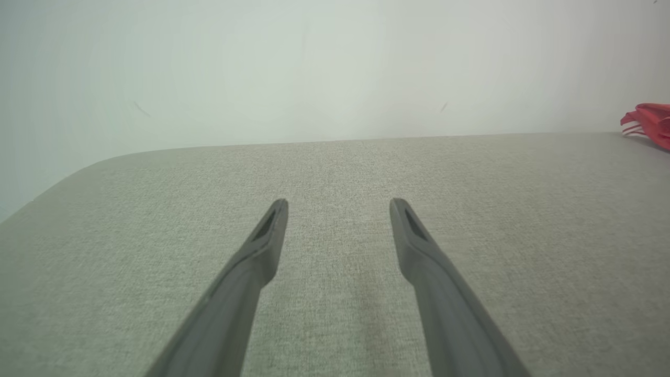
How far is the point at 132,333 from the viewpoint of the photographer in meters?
0.137

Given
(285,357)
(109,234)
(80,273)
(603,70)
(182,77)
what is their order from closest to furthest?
(285,357) < (80,273) < (109,234) < (182,77) < (603,70)

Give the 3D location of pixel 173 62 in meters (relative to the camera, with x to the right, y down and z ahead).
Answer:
(-0.286, -0.242, 0.430)

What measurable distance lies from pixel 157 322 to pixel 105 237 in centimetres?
11.4

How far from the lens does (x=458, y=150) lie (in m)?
0.315

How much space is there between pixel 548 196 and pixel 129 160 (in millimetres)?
500

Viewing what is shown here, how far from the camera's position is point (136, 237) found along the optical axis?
7.81 inches

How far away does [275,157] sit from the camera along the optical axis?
0.310 m

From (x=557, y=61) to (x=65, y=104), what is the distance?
3.113 ft

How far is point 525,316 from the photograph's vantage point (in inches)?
5.43

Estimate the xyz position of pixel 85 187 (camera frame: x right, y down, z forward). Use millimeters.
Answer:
(-296, -15, 285)

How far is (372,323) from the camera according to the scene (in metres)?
0.138

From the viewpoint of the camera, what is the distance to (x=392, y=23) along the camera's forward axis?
0.425 m

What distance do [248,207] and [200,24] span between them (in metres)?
0.378

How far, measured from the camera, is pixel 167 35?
1.342ft

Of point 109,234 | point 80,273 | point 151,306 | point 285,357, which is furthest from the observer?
point 109,234

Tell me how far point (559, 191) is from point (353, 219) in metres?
0.196

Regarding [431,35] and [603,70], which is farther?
[603,70]

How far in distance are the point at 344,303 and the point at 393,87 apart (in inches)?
17.56

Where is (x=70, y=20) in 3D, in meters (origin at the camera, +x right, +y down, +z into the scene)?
(-0.440, -0.298, 0.381)

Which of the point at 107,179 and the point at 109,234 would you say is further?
the point at 107,179

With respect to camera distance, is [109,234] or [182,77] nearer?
[109,234]

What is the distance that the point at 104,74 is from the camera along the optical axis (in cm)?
43.0
